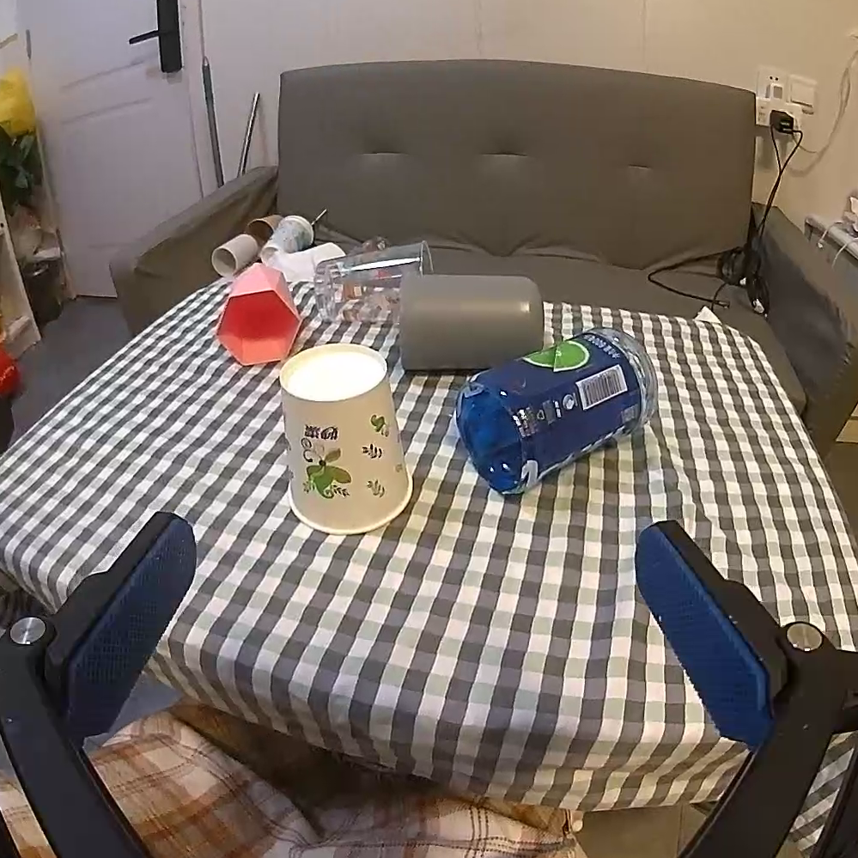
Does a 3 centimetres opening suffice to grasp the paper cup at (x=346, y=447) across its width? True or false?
False.

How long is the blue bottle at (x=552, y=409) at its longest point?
Roughly 12.1 centimetres.

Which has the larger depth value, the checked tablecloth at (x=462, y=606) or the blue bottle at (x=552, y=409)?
The blue bottle.

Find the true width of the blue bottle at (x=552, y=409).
Roughly 6.3 centimetres.

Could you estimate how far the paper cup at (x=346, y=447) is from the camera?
Roughly 24.6 centimetres.

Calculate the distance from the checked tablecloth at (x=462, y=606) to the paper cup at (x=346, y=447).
Roughly 9.3 centimetres.

